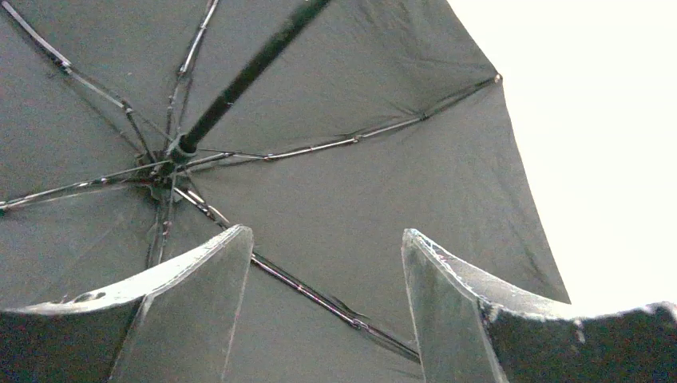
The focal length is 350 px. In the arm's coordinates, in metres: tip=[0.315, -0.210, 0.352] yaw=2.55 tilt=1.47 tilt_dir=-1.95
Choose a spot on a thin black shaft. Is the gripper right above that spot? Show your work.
Thin black shaft: pixel (227, 101)
Where the gripper would land: right of the image
Error right in the image ≈ -0.067 m
Error up in the image ≈ 0.108 m
Image right, in the arm's axes = (cos(yaw), sin(yaw)) = (cos(2.55), sin(2.55)) = (-0.830, 0.558)
Image up, in the arm's axes = (-sin(yaw), cos(yaw)) = (-0.558, -0.830)
Move = error right × image right + error up × image up = -0.067 × (-0.830, 0.558) + 0.108 × (-0.558, -0.830) = (-0.005, -0.127) m
Target = tip + move = (0.315, -0.210) + (-0.005, -0.127) = (0.310, -0.337) m
Distance to move = √((-0.005)² + (-0.127)²) = 0.127 m
Lined up (within 0.02 m)? 0.127 ≥ 0.02, so no
